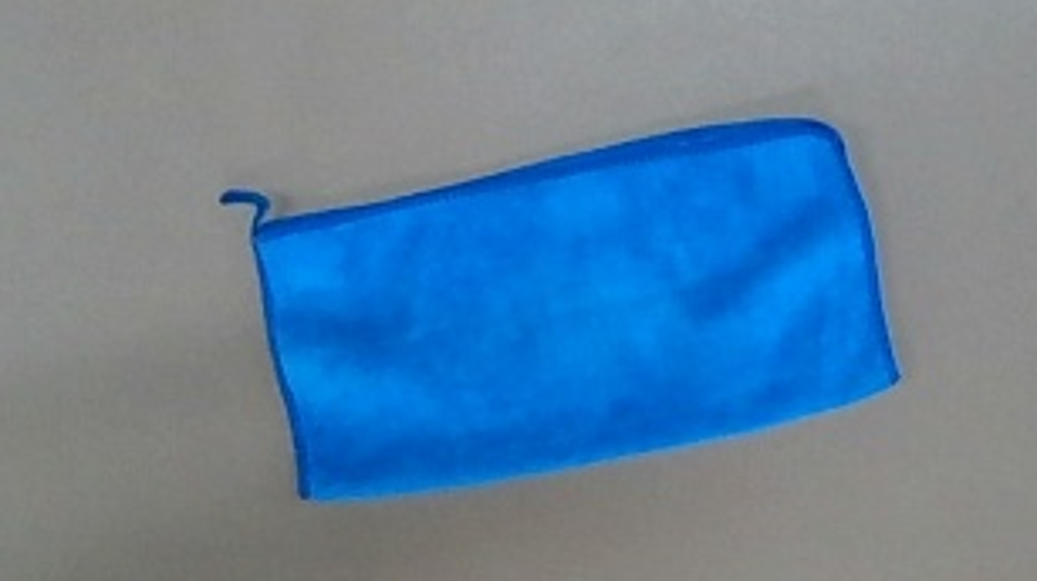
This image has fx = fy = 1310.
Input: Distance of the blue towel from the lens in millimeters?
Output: Approximately 636 millimeters
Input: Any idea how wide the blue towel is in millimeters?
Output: Approximately 148 millimeters
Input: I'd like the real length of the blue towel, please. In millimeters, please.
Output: Approximately 294 millimeters
